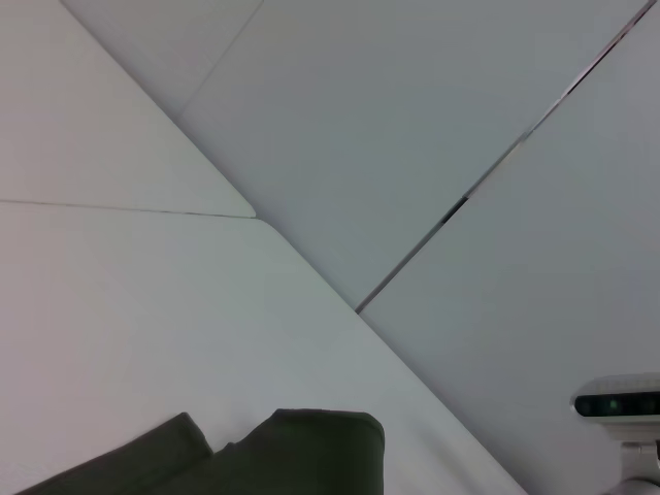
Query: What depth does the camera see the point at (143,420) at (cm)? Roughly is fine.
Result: 37 cm
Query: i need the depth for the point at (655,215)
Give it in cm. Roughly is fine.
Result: 67 cm
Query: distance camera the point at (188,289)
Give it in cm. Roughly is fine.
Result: 54 cm
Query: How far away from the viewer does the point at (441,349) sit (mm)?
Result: 768 mm
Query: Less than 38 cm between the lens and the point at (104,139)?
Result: no
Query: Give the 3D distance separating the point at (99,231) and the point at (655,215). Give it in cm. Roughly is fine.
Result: 56 cm
